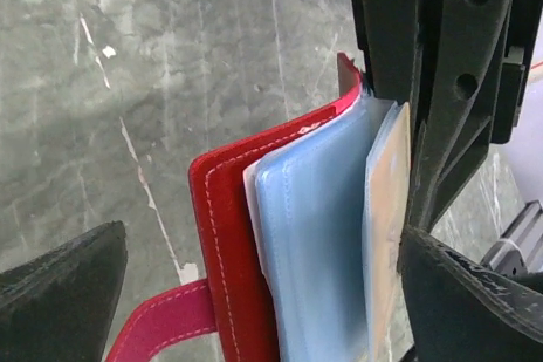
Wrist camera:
Operator: Please say whether the red leather seen at 171,319 lies to the right of the robot's hand.
Robot: No
